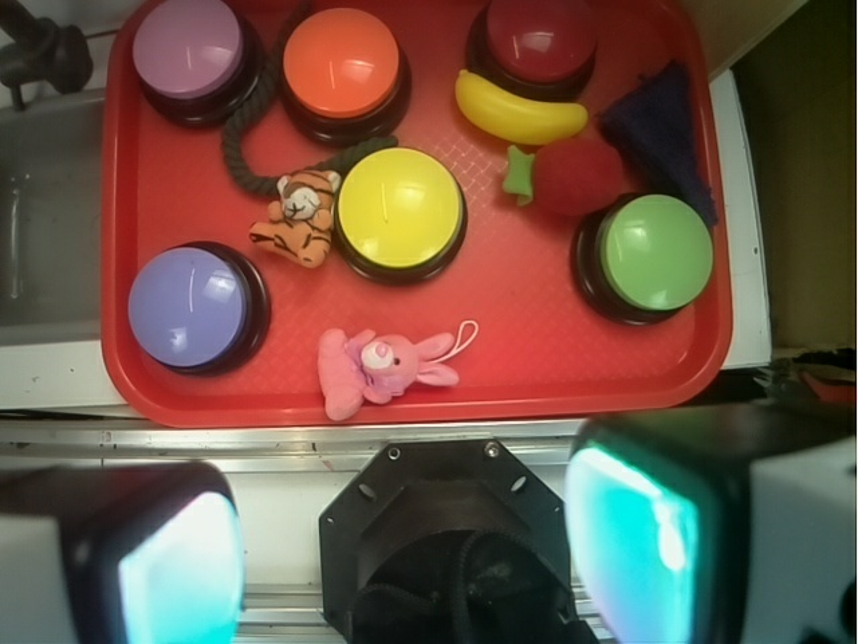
Question: How far should the jaws open to grab the yellow button at column 398, row 209 in centimetres?
Answer: 8.0

Question: Length of the straight line joining the lavender button at column 192, row 305 and the yellow button at column 398, row 209 in centimetres?
Answer: 13.4

Question: How far apart, point to point, are the tiger plush at column 300, row 216 and the counter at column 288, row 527 in centimetres?
Answer: 19.7

